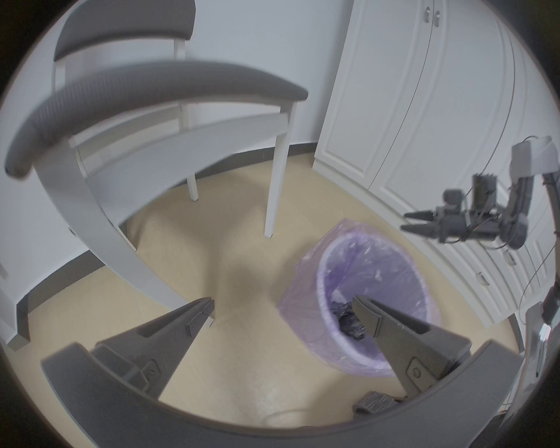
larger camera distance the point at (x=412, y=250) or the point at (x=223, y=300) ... the point at (x=412, y=250)
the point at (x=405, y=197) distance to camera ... 22.8 inches
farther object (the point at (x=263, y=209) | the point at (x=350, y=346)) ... the point at (x=263, y=209)
